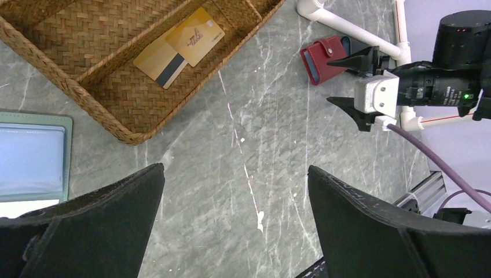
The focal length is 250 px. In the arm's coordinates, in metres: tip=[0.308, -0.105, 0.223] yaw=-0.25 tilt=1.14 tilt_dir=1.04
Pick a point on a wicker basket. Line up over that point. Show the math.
Wicker basket: at (80, 39)
Going straight down, the gripper lands at: (157, 176)
Error right in the image ~ -0.102 m
Error up in the image ~ 0.160 m
Image right, in the arm's axes = (cos(yaw), sin(yaw)) = (cos(-0.25), sin(-0.25)) = (0.969, -0.247)
Image up, in the arm's axes = (-sin(yaw), cos(yaw)) = (0.247, 0.969)
Move = error right * image right + error up * image up = -0.102 * (0.969, -0.247) + 0.160 * (0.247, 0.969) = (-0.059, 0.180) m
New position = tip + move = (0.308, -0.105) + (-0.059, 0.180) = (0.249, 0.075) m
Length of the move = sqrt((-0.059)**2 + 0.180**2) = 0.189 m
Lined up already (within 0.02 m)? 0.189 >= 0.02, so no
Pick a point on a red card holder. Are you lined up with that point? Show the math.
Red card holder: at (324, 51)
Going straight down, the gripper lands at: (157, 176)
Error right in the image ~ 0.293 m
Error up in the image ~ 0.249 m
Image right, in the arm's axes = (cos(yaw), sin(yaw)) = (cos(-0.25), sin(-0.25)) = (0.969, -0.247)
Image up, in the arm's axes = (-sin(yaw), cos(yaw)) = (0.247, 0.969)
Move = error right * image right + error up * image up = 0.293 * (0.969, -0.247) + 0.249 * (0.247, 0.969) = (0.345, 0.169) m
New position = tip + move = (0.308, -0.105) + (0.345, 0.169) = (0.653, 0.064) m
Length of the move = sqrt(0.345**2 + 0.169**2) = 0.384 m
Lined up (within 0.02 m)? 0.384 >= 0.02, so no
